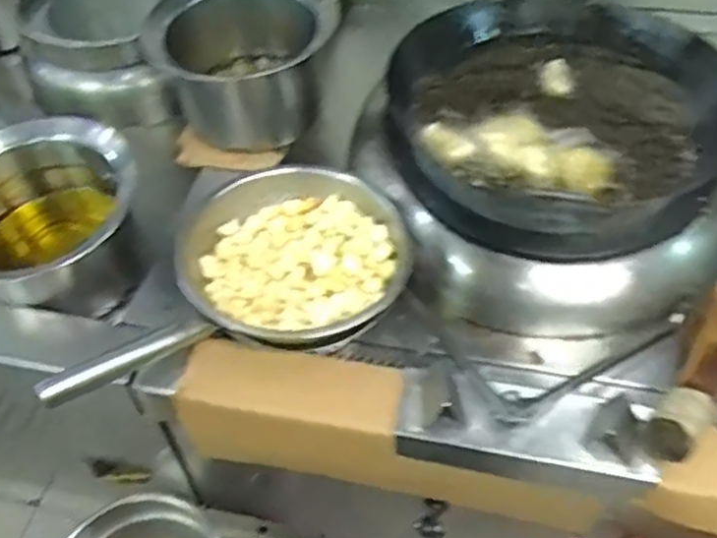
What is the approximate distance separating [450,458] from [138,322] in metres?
0.447

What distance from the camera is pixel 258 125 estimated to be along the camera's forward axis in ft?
3.513

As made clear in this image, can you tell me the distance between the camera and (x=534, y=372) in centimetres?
91.6

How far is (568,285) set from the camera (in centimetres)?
110.1

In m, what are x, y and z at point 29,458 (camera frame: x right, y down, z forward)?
(-0.832, 0.477, 1.852)

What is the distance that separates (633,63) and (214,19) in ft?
2.077

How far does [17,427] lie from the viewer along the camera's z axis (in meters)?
1.808

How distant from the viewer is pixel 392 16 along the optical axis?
1502 mm

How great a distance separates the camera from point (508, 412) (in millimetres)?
748

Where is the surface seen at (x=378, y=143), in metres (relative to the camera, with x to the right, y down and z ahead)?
(0.029, -0.186, 1.057)

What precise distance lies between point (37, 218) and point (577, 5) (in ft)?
2.805

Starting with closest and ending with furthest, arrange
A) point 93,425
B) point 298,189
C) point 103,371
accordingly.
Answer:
point 103,371 → point 298,189 → point 93,425

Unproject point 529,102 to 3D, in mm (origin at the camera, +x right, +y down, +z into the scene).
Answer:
(233, -228, 981)

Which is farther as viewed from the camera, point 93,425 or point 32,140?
point 93,425

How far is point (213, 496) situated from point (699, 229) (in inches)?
33.45

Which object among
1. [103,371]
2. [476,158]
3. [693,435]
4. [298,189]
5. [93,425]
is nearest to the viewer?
[693,435]

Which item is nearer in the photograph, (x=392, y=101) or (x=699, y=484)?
(x=699, y=484)

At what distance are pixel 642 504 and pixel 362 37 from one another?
1087mm

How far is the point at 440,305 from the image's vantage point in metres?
1.029

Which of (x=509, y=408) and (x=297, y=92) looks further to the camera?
(x=297, y=92)

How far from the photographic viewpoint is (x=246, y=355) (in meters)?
0.874

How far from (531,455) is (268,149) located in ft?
1.979

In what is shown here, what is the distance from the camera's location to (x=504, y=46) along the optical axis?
105.2cm
